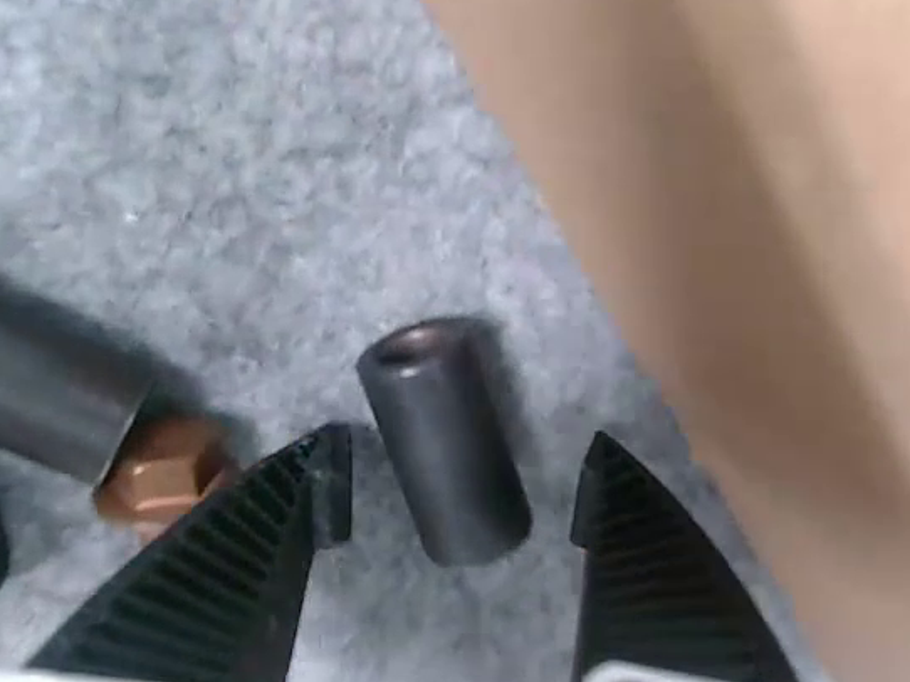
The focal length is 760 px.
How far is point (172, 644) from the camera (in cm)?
8.3
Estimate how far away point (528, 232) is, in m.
0.118
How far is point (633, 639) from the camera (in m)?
0.082
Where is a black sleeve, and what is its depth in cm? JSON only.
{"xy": [444, 435], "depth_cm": 10.8}
